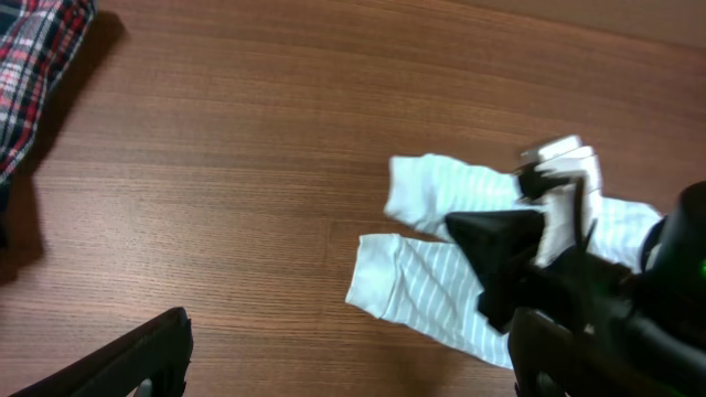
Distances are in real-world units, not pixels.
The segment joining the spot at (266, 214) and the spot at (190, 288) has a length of 8.6 cm.
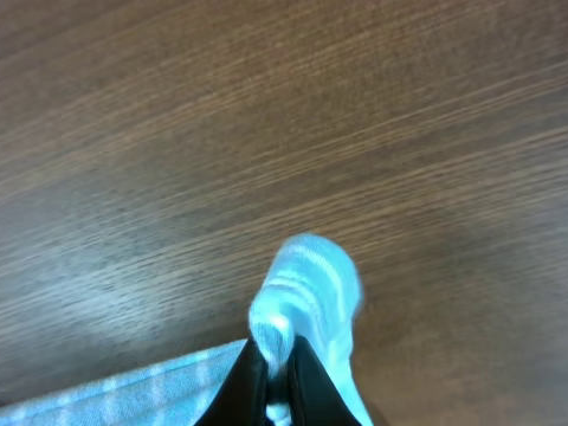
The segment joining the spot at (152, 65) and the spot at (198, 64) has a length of 2.6 cm.
